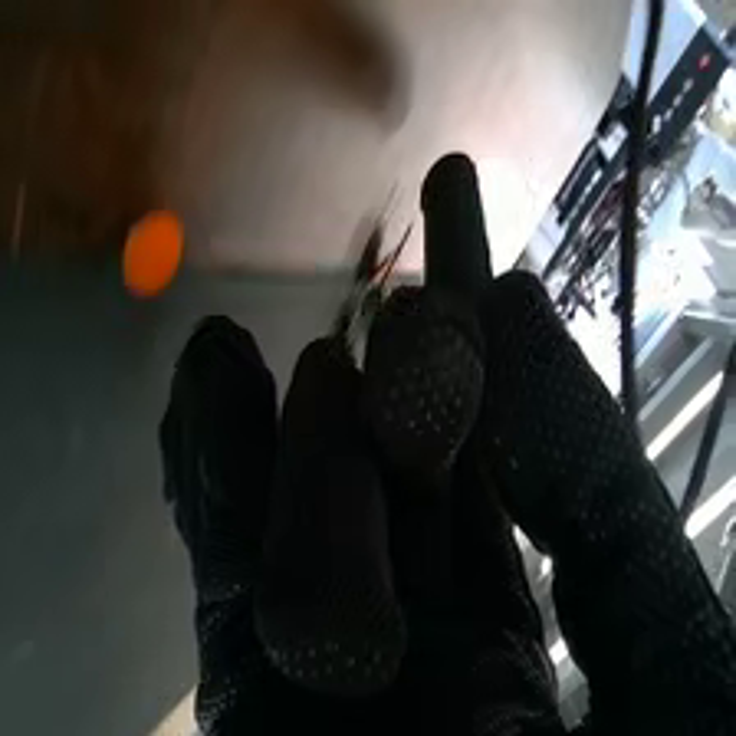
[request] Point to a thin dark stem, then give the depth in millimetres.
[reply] x=372, y=251, 163mm
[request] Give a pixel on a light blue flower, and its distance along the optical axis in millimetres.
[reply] I can't see the light blue flower here.
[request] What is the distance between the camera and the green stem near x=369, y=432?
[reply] The camera can't see the green stem from here.
